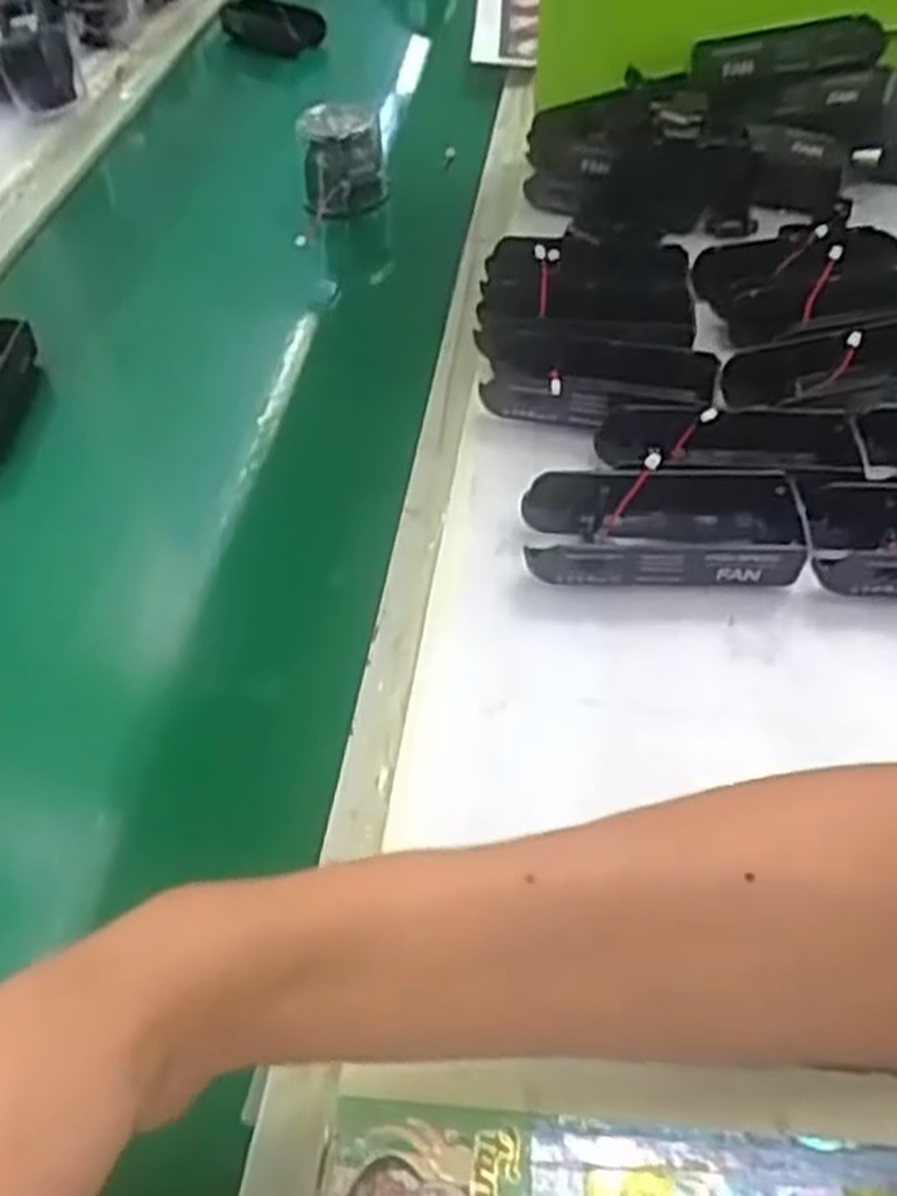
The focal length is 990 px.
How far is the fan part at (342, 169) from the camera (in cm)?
68.2
